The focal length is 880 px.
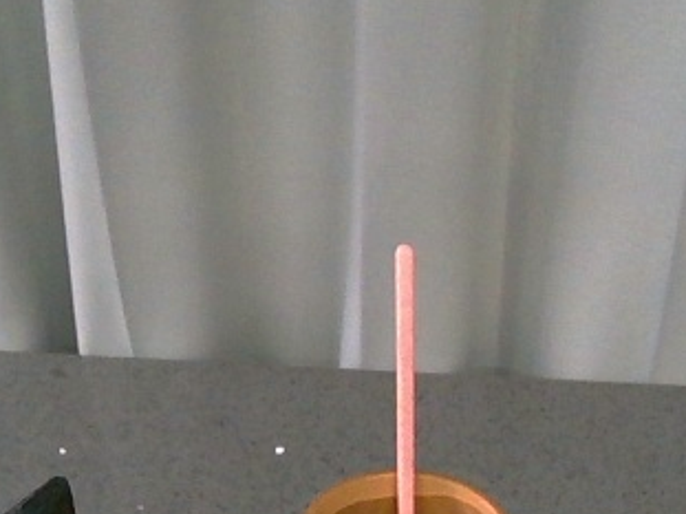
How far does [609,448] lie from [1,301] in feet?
1.477

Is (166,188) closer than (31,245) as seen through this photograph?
Yes

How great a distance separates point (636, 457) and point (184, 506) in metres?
0.286

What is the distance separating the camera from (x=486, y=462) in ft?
1.811

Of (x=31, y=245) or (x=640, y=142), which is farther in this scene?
(x=31, y=245)

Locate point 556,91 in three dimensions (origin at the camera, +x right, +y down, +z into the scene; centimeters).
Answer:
(13.2, -10.2, 54.8)

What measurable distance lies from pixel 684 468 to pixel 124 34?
438mm

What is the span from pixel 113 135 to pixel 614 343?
1.207ft

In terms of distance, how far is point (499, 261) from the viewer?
622 mm

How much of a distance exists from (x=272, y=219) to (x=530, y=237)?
0.179 metres

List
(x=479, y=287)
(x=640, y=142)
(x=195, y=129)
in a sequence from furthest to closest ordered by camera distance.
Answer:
(x=479, y=287), (x=195, y=129), (x=640, y=142)

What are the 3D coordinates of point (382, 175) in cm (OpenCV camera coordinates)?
(2.6, -5.2, 56.9)

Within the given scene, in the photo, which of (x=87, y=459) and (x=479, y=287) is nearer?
(x=87, y=459)

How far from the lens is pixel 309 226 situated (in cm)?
61.8

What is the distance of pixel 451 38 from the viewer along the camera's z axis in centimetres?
52.6

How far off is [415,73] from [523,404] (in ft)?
0.782

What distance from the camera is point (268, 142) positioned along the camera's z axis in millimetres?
591

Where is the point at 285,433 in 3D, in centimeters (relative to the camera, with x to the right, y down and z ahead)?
(-3.8, 11.8, 58.0)

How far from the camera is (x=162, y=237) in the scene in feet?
2.010

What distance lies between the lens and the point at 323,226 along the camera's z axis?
614 millimetres

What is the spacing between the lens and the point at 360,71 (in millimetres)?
536

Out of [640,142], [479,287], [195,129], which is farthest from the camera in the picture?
[479,287]

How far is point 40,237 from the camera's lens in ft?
2.152
